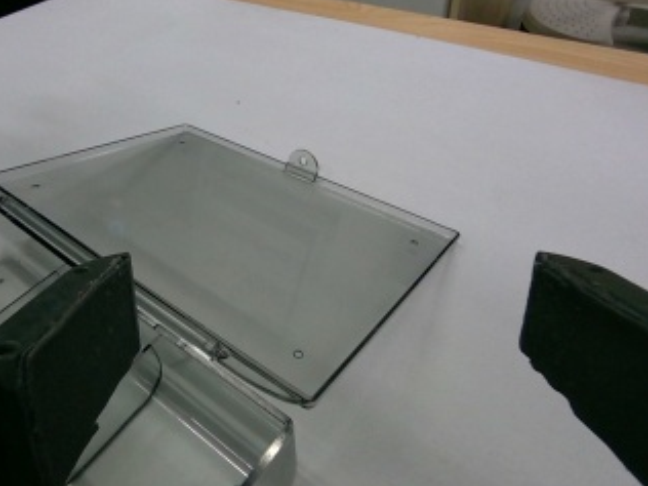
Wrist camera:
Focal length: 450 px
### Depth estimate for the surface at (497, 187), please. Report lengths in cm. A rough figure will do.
24 centimeters

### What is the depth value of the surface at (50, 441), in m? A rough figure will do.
0.06 meters

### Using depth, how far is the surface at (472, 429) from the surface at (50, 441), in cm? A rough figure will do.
13 centimeters

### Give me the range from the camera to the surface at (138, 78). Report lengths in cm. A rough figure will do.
34 centimeters

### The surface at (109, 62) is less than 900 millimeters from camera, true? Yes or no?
yes

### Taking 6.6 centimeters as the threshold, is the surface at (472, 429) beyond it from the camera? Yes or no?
yes

